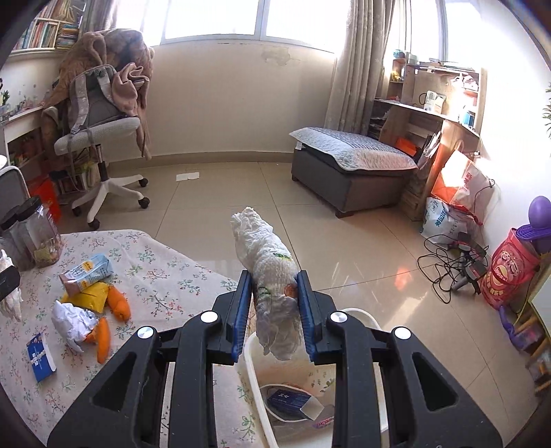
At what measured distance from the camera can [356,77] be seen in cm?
120.8

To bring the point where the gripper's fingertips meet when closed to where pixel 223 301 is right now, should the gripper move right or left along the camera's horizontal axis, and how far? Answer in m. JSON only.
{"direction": "left", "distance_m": 0.026}

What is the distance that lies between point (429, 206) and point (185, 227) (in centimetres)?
133.2

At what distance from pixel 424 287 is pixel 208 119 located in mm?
1771

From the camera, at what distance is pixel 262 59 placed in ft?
4.182

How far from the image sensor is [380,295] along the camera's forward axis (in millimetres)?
679

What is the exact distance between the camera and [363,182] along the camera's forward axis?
99.2cm

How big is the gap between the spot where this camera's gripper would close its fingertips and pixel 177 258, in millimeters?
366

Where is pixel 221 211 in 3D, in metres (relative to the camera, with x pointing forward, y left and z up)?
(1.052, 0.272, 0.069)

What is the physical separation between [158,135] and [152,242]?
56.64 inches

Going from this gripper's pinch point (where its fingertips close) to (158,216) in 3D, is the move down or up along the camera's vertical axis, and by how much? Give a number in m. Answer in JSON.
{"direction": "up", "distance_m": 0.080}

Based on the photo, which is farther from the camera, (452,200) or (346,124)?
(346,124)

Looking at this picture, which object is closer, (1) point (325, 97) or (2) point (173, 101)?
(2) point (173, 101)

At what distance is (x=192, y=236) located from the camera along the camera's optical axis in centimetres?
87.2

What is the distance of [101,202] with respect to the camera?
87.7 cm

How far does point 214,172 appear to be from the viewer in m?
1.475

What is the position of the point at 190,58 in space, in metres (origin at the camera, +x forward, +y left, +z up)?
(1.145, 0.648, 1.270)

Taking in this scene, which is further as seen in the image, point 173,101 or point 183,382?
point 173,101

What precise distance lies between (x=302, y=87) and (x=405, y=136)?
94.3cm

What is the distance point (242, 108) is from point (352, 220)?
118.4 centimetres

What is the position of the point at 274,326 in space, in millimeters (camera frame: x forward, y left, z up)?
(101, 0, -52)

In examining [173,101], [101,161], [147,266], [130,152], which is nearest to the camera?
[147,266]

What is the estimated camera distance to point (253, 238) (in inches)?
4.69

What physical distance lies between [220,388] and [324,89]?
6.293ft

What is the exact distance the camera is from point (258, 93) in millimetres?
1434

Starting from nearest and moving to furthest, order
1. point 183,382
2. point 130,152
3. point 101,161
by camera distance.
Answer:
1. point 183,382
2. point 101,161
3. point 130,152

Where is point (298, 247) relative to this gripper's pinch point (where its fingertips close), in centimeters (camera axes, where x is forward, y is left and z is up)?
(74.4, -9.1, -5.3)
